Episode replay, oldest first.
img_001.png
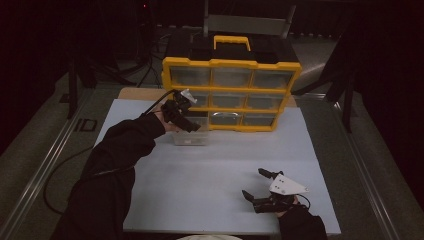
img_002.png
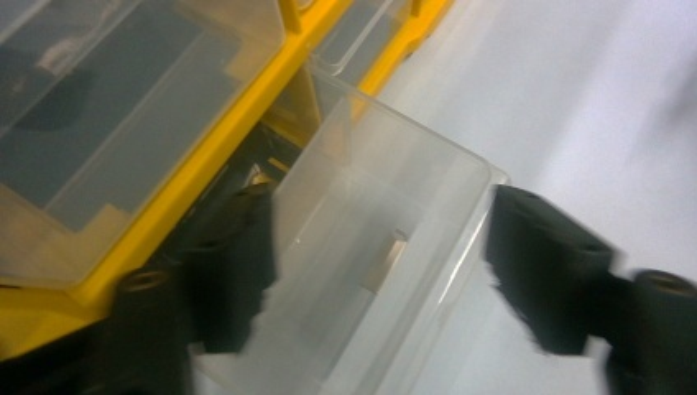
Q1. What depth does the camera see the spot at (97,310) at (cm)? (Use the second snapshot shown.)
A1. 11.1cm

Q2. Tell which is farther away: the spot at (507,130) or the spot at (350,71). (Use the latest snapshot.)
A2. the spot at (507,130)

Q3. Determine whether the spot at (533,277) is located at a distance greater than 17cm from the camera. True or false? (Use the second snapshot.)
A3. false

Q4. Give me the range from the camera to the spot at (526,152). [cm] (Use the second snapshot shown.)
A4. 24.8cm

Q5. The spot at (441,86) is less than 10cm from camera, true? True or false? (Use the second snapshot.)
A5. false

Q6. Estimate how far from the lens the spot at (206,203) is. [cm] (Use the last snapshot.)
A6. 22.3cm

